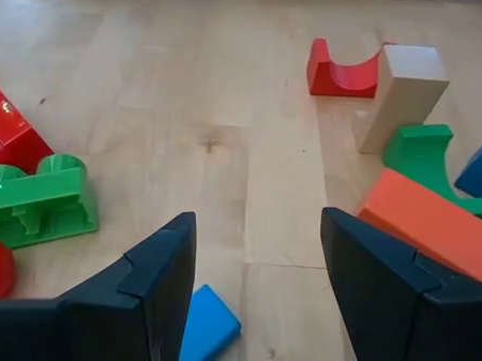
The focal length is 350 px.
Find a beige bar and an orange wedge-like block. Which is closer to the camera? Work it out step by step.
Beige bar: pixel (412, 76), depth ≈ 17.7 cm
Orange wedge-like block: pixel (403, 207), depth ≈ 15.2 cm
Comparison: 15.2 < 17.7
Closer: orange wedge-like block
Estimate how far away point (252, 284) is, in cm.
17.1
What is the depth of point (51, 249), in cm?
18.2
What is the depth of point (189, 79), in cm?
26.7
